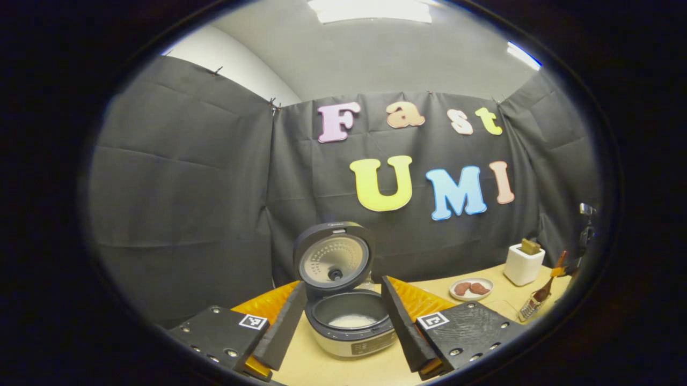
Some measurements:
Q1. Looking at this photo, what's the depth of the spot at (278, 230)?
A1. about 992 millimeters

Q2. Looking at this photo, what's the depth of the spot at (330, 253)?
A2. about 440 millimeters

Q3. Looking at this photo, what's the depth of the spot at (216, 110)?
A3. about 653 millimeters

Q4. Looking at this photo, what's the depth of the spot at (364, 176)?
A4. about 959 millimeters

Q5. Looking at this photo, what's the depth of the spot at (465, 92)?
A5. about 1696 millimeters

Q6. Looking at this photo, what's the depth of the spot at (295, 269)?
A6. about 395 millimeters

